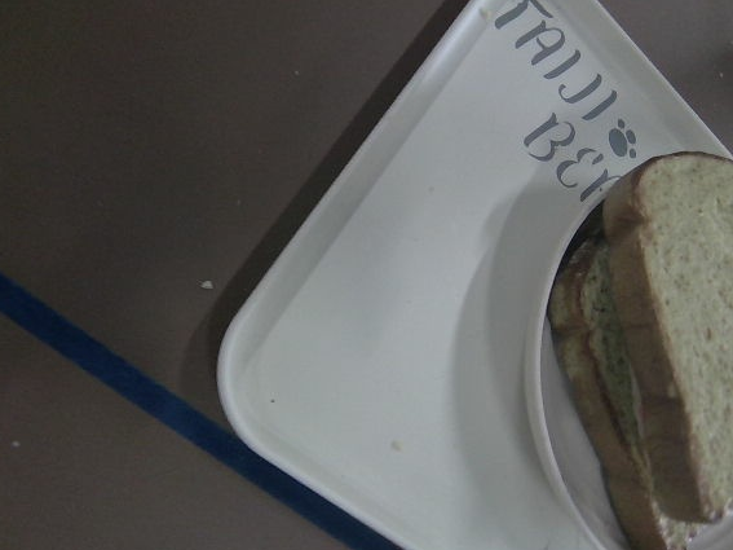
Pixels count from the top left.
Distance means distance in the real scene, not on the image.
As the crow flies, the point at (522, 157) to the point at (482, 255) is 53 mm.
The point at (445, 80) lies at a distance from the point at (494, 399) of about 140 mm.
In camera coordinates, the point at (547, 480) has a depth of 264 mm.
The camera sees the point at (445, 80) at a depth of 265 mm.
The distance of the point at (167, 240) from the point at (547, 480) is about 188 mm.
